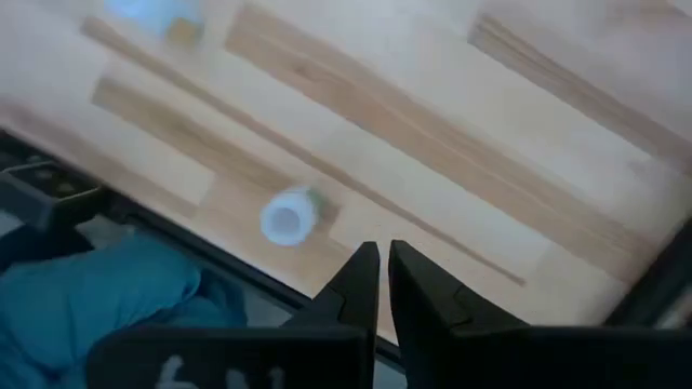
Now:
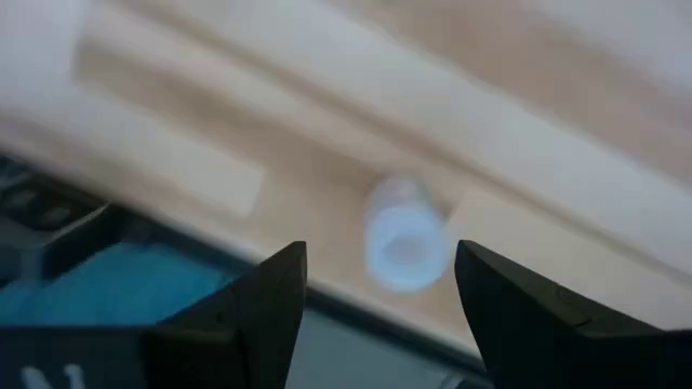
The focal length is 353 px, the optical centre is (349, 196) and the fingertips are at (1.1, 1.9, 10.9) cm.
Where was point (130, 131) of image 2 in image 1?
[126, 139]
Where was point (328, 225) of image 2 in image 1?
[251, 214]
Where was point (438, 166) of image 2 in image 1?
[333, 180]
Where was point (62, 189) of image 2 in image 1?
[70, 172]
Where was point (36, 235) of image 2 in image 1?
[50, 197]
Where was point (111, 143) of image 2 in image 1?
[111, 145]
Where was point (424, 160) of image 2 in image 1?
[324, 174]
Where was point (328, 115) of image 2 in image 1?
[260, 140]
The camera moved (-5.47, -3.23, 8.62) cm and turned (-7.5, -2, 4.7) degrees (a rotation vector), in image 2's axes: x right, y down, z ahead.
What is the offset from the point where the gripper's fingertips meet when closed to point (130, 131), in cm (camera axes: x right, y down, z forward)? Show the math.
Match in image 1: (126, 139)
Lens distortion: small
Corrected for the turn = (126, 139) rotated by (7.5, 2, -4.7) degrees = (131, 110)
Shift in y = 110 - 131 = -21 px
Pixels from centre = 110 - 196 = -86 px
Depth = (focal length · move down - pixels from centre · move ahead) / shift = (353 · (-3.23) - (-86) · 8.62) / (-21) = (-1140.19 - (-741.32)) / (-21) = -398.87 / (-21) = 19.0 cm
Right of the camera = (x - centre x) · depth / focal length = (130 - 349) · 19.0 / 353 = -11.8 cm
Down from the camera = (y - centre y) · depth / focal length = (131 - 196) · 19.0 / 353 = -3.5 cm
From the fingertips = (right, down, depth) - fingertips = (-11.8, -3.5, 19.0) - (1.1, 1.9, 10.9) = (-12.9, -5.4, 8.1) cm
Is that point where the fingertips would close? no
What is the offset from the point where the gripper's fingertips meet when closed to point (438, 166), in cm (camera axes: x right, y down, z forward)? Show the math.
Match in image 1: (333, 180)
Lens distortion: small
Corrected for the turn = (333, 180) rotated by (7.5, 2, -4.7) degrees = (342, 134)
Shift in x = 342 - 438 = -96 px
Pixels from centre = 342 - 349 = -7 px
Depth = (focal length · move right - pixels from centre · move ahead) / shift = (353 · (-5.47) - (-7) · 8.62) / (-96) = (-1930.91 - (-60.34)) / (-96) = -1870.57 / (-96) = 19.5 cm
Right of the camera = (x - centre x) · depth / focal length = (438 - 349) · 19.5 / 353 = 4.9 cm
Down from the camera = (y - centre y) · depth / focal length = (166 - 196) · 19.5 / 353 = -1.7 cm
From the fingertips = (right, down, depth) - fingertips = (4.9, -1.7, 19.5) - (1.1, 1.9, 10.9) = (3.8, -3.6, 8.6) cm
Is that point where the fingertips would close? no
